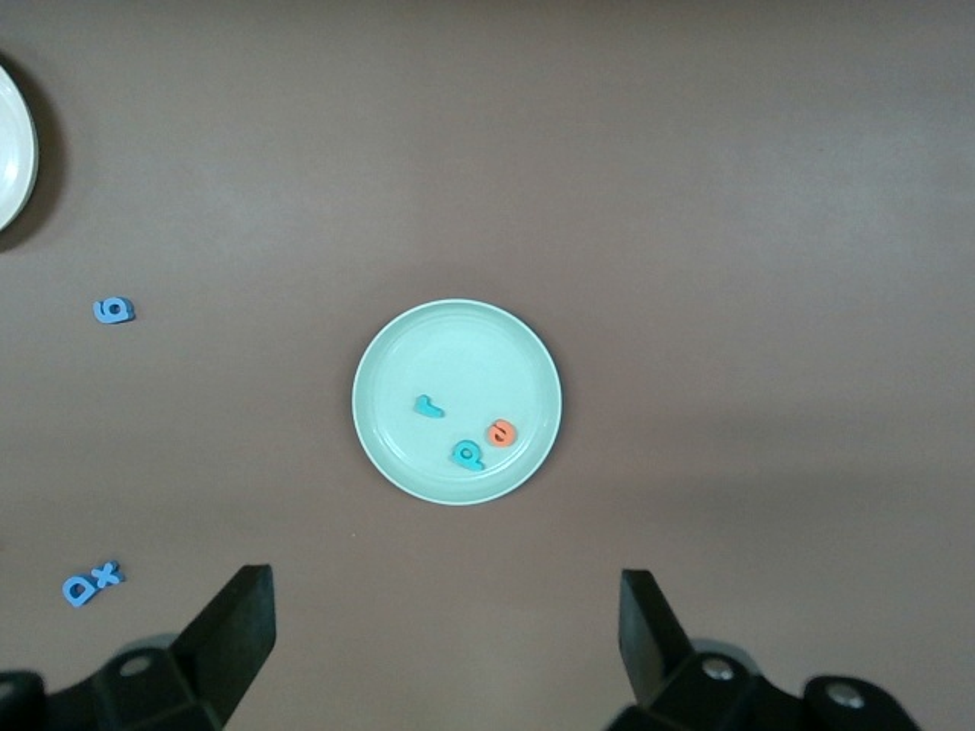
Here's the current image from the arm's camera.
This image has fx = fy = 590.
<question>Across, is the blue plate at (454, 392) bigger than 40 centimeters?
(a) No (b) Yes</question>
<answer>a</answer>
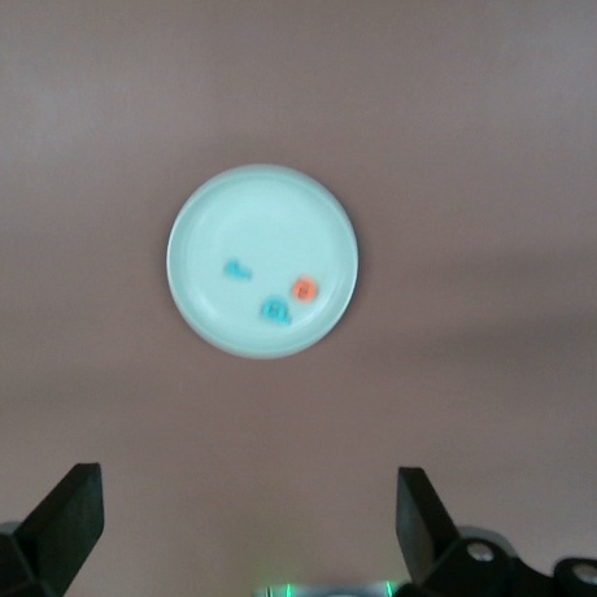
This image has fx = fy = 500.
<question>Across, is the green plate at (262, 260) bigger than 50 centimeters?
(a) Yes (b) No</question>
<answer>b</answer>
